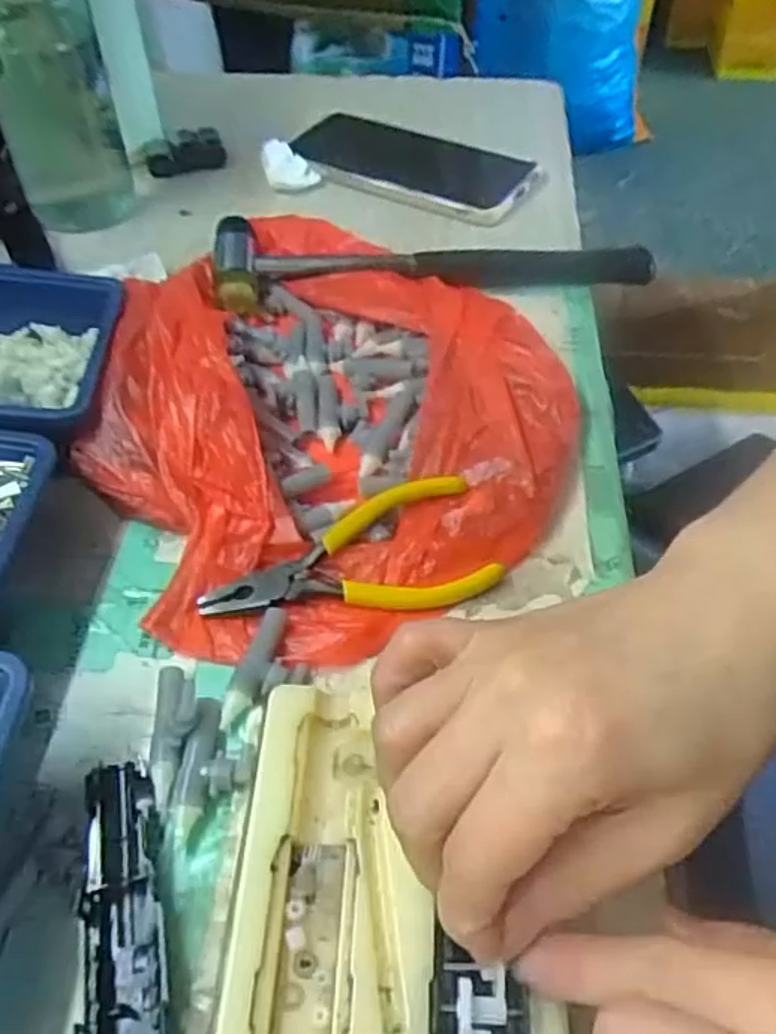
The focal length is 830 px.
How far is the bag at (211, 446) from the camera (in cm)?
37.8
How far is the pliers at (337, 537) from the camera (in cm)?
31.9
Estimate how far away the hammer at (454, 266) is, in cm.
45.2
